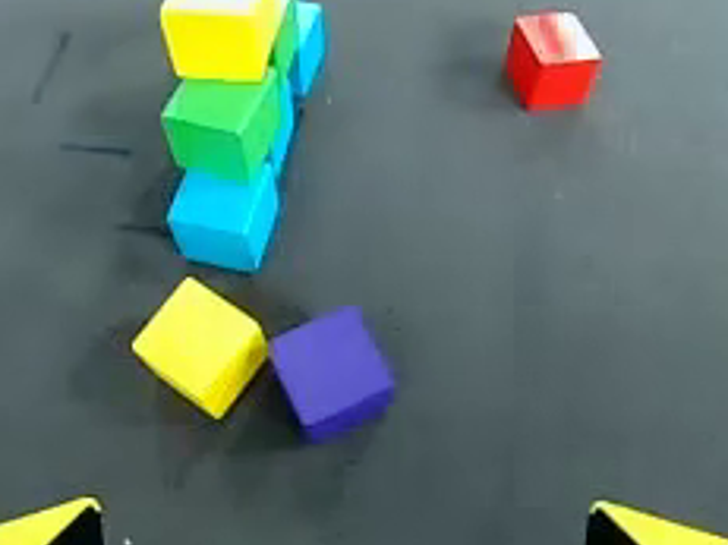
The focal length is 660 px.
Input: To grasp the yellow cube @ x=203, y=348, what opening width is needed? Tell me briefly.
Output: A grasp on the yellow cube @ x=203, y=348 requires a jaw opening of about 0.036 m.
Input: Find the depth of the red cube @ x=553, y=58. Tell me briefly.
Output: In this image, the depth of the red cube @ x=553, y=58 is roughly 0.255 m.
